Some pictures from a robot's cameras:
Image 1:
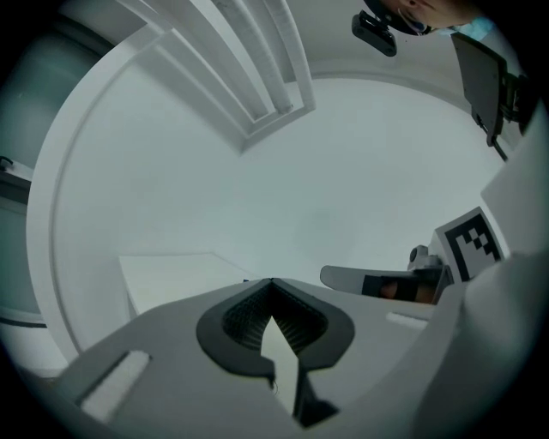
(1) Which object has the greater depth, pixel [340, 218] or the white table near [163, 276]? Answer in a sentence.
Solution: It's pixel [340, 218].
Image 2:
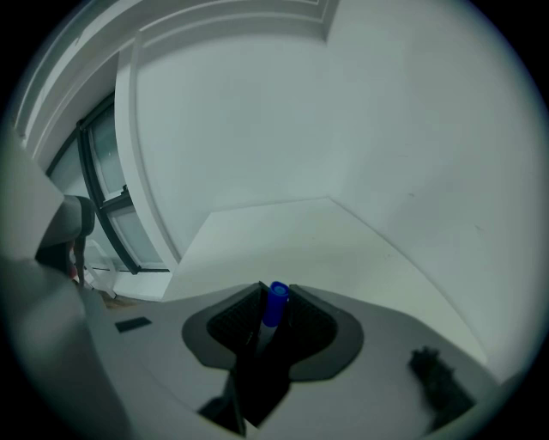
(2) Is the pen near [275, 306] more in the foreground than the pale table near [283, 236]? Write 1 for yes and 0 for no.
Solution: 1
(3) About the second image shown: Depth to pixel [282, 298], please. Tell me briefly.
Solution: Close to 3.8 inches.
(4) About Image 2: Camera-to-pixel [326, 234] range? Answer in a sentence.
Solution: The camera is 15.1 inches from pixel [326, 234].
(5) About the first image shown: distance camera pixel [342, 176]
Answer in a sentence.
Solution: It's roughly 26.7 inches from the lens.
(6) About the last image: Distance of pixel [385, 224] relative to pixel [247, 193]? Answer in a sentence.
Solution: It comes to 22.3 inches.
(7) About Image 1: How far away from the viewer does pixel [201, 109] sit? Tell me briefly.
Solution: About 23.0 inches from the camera.
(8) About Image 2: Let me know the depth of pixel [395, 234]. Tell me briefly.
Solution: About 11.7 inches from the camera.
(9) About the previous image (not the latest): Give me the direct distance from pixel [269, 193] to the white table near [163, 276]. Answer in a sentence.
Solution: My estimate is 28.3 inches.
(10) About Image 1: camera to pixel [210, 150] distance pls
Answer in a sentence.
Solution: I'd say 28.9 inches.
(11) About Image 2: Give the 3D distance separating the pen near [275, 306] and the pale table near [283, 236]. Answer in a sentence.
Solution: It's about 11.6 inches.
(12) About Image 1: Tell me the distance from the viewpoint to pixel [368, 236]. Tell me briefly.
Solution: 22.8 inches or so.
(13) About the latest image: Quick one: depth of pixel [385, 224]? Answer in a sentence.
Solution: It's 13.1 inches away.
